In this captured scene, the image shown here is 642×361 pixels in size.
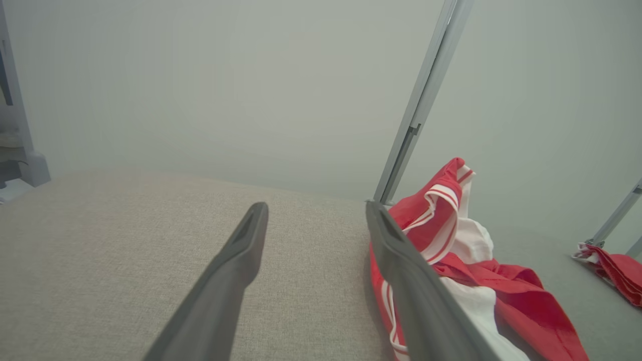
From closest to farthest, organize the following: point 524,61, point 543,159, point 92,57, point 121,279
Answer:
point 121,279 → point 92,57 → point 524,61 → point 543,159

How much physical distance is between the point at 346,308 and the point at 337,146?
1.732 feet

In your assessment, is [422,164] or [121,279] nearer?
[121,279]

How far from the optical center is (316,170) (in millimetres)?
734

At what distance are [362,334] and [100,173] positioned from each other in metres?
0.45

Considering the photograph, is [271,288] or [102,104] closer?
[271,288]

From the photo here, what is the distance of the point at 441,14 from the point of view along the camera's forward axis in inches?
23.02

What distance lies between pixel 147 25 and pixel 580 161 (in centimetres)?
133.1

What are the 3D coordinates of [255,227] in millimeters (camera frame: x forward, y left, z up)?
(88, 24, -12)

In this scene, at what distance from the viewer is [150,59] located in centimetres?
55.0

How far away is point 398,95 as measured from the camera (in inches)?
26.00

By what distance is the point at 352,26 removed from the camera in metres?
0.57

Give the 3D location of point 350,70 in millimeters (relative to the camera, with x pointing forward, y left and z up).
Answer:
(618, -72, 308)

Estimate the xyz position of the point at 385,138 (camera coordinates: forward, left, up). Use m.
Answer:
(0.713, -0.185, 0.156)

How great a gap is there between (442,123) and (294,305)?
69.1cm

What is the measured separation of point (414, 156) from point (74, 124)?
924mm

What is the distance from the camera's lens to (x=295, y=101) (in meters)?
0.64

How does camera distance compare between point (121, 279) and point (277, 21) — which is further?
point (277, 21)

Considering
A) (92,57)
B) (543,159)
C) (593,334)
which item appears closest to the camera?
(593,334)

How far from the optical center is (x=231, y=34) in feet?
1.80

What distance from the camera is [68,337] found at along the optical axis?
16.6 cm

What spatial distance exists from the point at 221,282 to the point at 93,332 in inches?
7.59

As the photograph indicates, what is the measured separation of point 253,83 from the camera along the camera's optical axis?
60.5 centimetres
